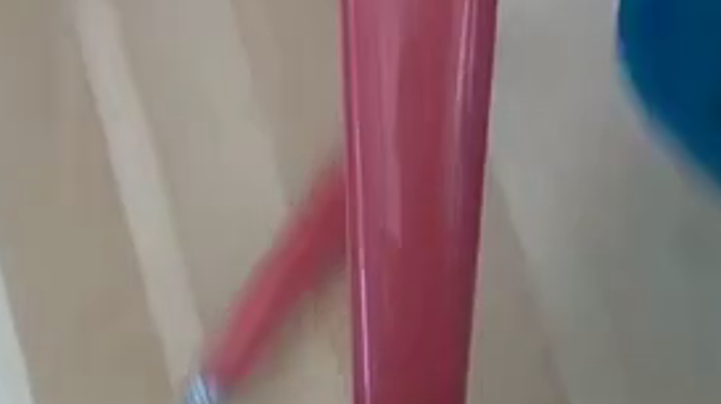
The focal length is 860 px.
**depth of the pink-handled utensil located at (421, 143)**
4in

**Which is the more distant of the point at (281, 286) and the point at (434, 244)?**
The point at (281, 286)

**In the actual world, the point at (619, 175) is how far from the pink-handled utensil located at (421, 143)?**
4in

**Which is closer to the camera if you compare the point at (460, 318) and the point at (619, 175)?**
The point at (460, 318)

